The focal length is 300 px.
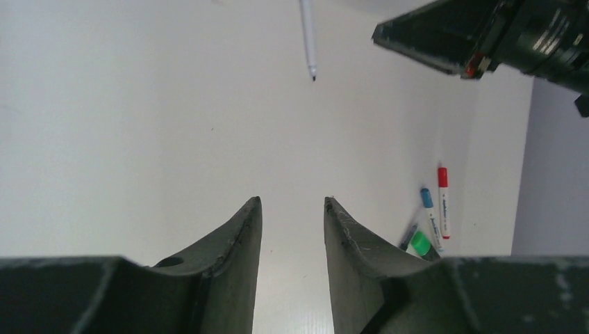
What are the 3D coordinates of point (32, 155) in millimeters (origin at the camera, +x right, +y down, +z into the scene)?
(-190, -9, 214)

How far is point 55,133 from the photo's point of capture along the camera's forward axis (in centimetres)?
21.8

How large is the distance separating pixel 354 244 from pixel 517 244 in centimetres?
79.3

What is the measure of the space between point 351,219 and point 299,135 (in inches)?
8.76

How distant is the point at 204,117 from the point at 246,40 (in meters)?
0.085

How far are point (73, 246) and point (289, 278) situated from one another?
8.39 inches

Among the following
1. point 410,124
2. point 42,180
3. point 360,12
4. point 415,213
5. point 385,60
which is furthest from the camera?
point 415,213

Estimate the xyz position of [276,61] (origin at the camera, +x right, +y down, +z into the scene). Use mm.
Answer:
(-20, -108, 302)

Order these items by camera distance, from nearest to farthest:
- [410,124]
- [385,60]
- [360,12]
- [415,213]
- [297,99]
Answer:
[297,99] < [360,12] < [385,60] < [410,124] < [415,213]

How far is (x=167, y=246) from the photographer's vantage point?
270mm

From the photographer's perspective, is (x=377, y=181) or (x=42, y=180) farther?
(x=377, y=181)

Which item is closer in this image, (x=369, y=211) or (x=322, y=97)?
(x=322, y=97)

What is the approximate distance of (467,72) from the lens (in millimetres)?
251

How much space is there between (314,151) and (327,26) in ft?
0.453

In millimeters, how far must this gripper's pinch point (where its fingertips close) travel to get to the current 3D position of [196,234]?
168

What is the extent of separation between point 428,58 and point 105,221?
302 mm

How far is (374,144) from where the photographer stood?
388mm

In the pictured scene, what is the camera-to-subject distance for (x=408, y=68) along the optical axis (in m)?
0.404

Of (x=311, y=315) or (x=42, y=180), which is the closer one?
(x=42, y=180)

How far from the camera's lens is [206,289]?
0.056 m

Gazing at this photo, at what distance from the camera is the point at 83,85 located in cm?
22.4

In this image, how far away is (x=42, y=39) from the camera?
8.21 inches

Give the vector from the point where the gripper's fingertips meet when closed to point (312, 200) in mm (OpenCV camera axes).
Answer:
(20, 20, 199)

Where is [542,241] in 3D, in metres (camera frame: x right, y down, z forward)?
(0.542, 0.161, 0.648)

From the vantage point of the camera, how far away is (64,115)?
22.0cm

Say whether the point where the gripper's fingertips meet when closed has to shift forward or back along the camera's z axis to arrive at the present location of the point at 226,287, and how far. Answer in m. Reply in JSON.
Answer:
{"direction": "back", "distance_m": 0.079}

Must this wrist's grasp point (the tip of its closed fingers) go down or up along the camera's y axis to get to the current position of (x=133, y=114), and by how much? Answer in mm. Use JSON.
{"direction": "up", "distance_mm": 62}
